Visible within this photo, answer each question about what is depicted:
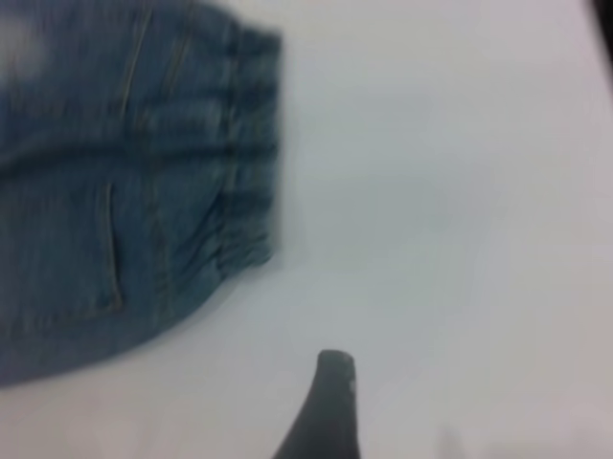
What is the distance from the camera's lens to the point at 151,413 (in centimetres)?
41.7

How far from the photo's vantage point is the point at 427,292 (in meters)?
0.412

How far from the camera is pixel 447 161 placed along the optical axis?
0.444m

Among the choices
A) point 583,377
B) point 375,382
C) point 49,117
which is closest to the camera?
point 375,382

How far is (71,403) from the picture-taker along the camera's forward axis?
0.430m

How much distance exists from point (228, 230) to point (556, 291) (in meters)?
0.235

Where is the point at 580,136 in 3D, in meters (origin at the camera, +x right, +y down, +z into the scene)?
(0.206, -0.073, 0.434)

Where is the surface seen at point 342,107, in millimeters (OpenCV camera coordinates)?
(34, -104, 476)

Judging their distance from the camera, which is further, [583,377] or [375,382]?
[583,377]

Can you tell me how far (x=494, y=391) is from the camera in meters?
0.383

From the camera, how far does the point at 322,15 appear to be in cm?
51.1

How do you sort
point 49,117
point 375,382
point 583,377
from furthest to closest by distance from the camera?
point 49,117, point 583,377, point 375,382

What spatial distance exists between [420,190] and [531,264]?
0.307 feet

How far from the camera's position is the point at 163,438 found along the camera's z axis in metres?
0.410

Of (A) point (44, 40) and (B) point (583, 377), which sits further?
(A) point (44, 40)

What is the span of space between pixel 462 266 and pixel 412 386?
0.301ft

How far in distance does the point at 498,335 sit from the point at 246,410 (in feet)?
0.589

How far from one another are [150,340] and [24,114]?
22.6 cm

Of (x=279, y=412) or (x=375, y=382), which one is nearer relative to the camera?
(x=375, y=382)

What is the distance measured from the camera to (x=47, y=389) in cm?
43.6

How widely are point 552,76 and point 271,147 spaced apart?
0.225 m

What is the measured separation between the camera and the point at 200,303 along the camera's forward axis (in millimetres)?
433

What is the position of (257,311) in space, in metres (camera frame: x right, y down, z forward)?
(-0.032, 0.057, 0.429)
